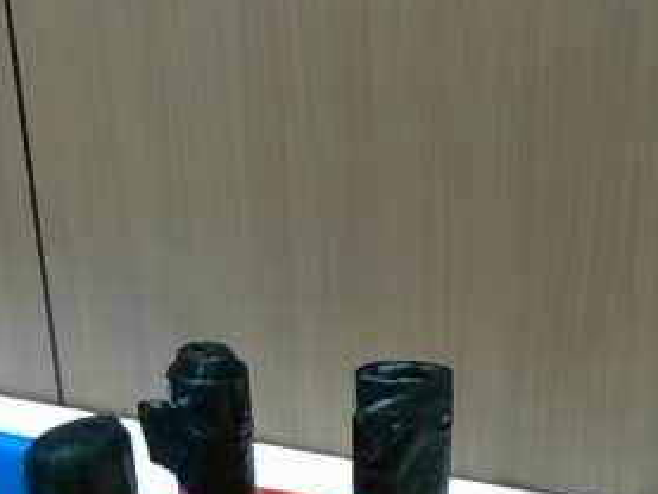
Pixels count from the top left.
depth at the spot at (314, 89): 23.9 in.
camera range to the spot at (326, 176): 24.4 in.
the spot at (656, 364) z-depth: 22.2 in.
